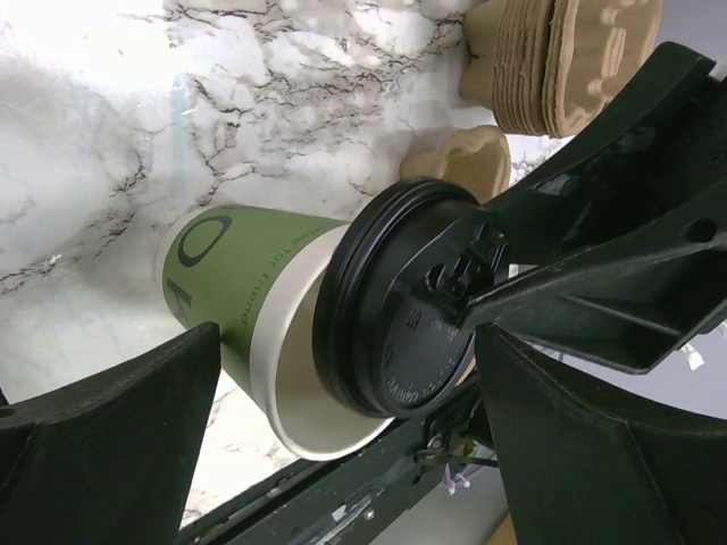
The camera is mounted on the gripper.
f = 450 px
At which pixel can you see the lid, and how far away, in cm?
x=398, y=307, 13.3 cm

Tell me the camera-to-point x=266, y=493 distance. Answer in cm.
31.4

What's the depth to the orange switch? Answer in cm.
not in this picture

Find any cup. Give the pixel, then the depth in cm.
x=244, y=278, 14.5 cm

